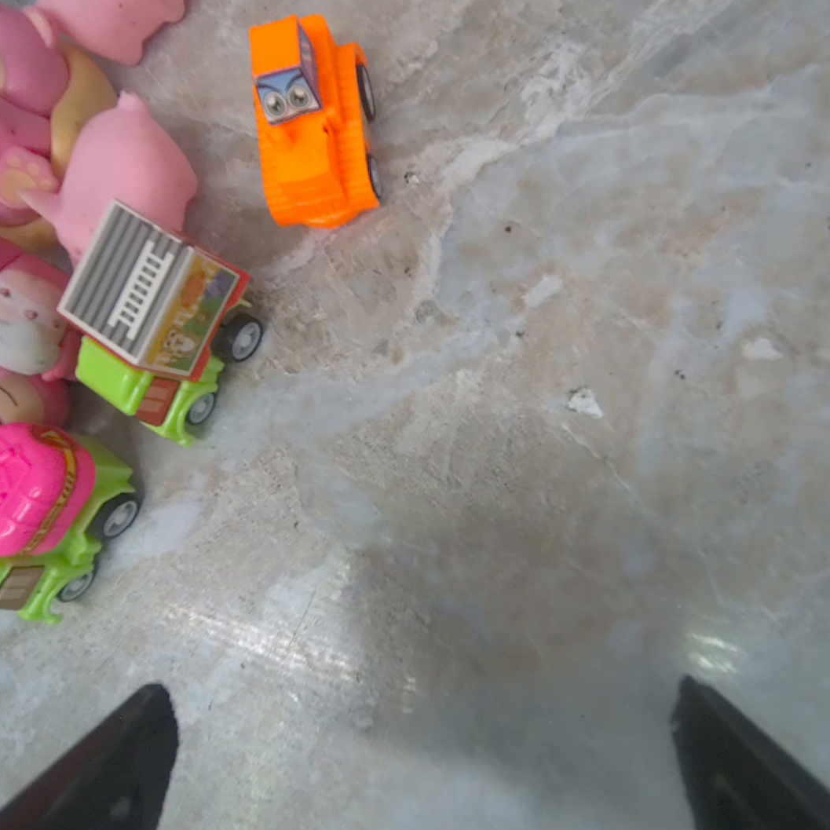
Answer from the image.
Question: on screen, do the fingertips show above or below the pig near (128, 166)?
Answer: The fingertips appear below the pig near (128, 166) in the picture.

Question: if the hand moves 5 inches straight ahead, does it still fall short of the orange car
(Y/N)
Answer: N

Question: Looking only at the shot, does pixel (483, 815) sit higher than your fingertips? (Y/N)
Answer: N.

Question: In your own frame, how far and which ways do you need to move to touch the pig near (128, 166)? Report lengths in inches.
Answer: Move the gripper 3.0 inches to the left, 3.1 inches up and 3.5 inches forward.

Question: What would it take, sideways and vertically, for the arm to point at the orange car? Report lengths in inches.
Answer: Roughly 1.0 inches to the left and 3.6 inches up.

